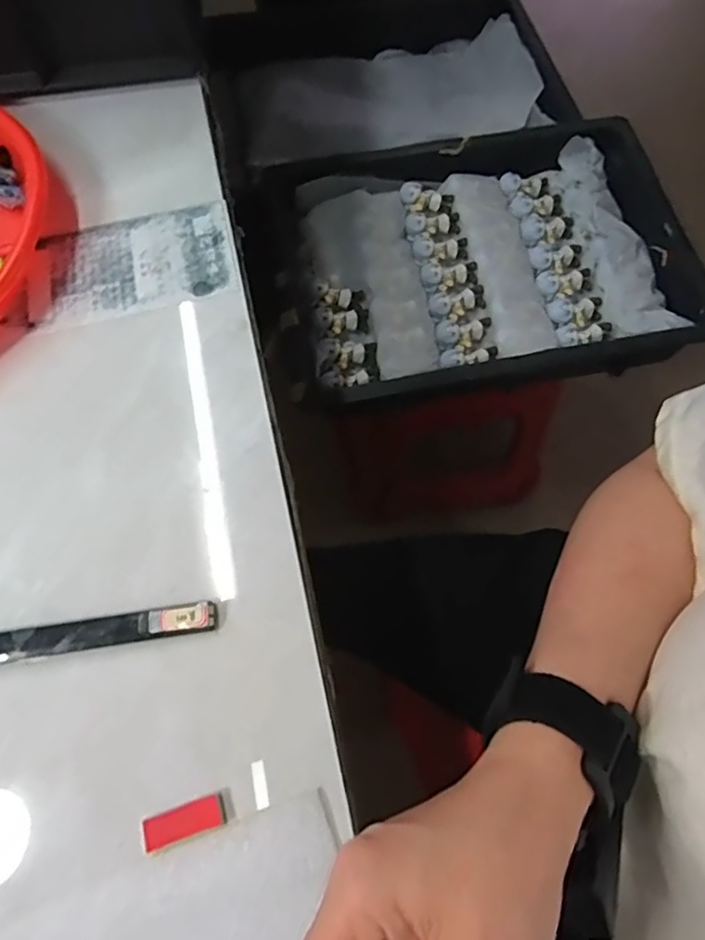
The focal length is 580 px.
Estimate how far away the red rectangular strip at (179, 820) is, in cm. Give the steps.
Edges: (143, 838), (225, 806)
Actual size ≈ 4.0 cm
Apparent size = √((225 − 143)² + (838 − 806)²) = 88 px
Distance = focal length × actual size / apparent size = 580 × 4.0 / 88 = 26.4 cm
